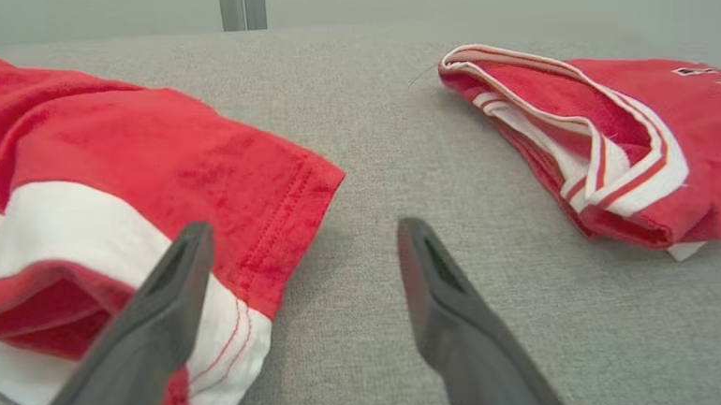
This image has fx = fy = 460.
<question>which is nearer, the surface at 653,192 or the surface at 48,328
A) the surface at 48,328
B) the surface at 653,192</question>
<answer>A</answer>
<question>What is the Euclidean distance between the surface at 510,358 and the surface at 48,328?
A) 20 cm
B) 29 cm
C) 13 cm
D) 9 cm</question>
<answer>C</answer>
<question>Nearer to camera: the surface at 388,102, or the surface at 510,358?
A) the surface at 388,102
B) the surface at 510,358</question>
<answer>B</answer>
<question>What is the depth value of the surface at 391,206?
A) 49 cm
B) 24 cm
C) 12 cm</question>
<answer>B</answer>
